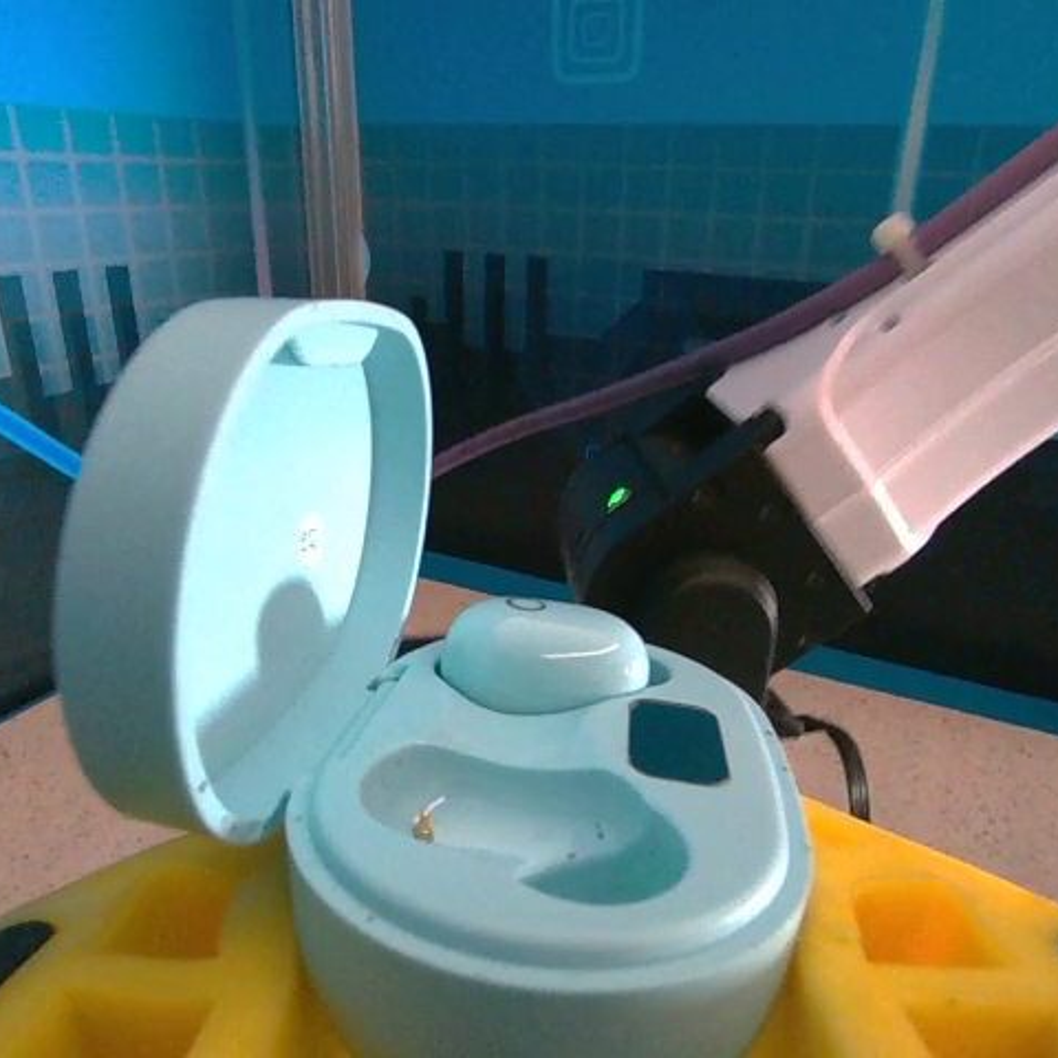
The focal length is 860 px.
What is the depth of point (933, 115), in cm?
58.2
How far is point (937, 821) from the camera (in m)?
0.523
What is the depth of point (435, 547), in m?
0.907
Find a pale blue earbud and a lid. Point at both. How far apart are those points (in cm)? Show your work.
Pale blue earbud: at (523, 655), depth ~ 8.1 cm
Lid: at (243, 534), depth ~ 6.5 cm
Gap across the image ~ 2.4 cm
Depth gap = 8.1 - 6.5 = 1.6 cm
Total distance = sqrt(gap across the image**2 + depth gap**2) = sqrt(2.4**2 + 1.6**2) = 2.9 cm
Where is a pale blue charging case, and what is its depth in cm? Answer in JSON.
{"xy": [563, 865], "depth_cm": 6.1}
